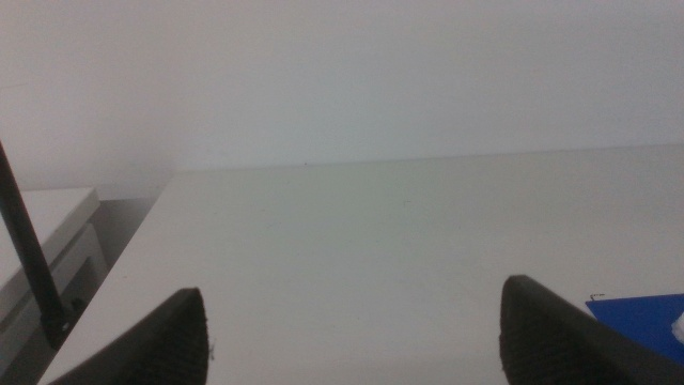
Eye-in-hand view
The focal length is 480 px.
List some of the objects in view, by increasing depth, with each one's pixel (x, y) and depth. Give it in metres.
blue mat: [648, 321], 0.339 m
black metal pole: [16, 218], 0.401 m
white object: [395, 272], 0.412 m
white object: [59, 217], 0.535 m

